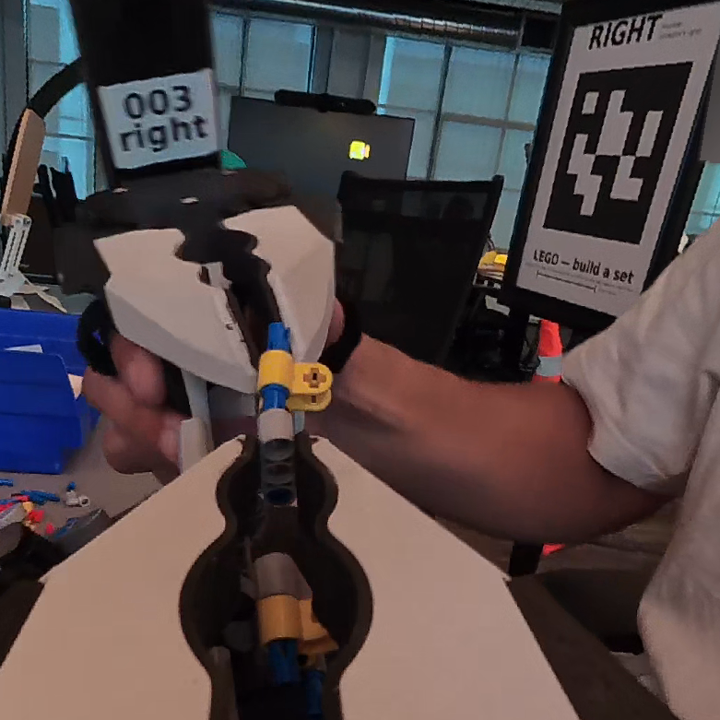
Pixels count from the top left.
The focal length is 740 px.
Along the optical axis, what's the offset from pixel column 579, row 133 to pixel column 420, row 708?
-78.7 centimeters
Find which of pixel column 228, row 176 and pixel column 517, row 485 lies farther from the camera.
pixel column 517, row 485
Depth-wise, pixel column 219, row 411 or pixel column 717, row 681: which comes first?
pixel column 219, row 411
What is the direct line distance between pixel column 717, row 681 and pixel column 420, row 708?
36.2 centimeters
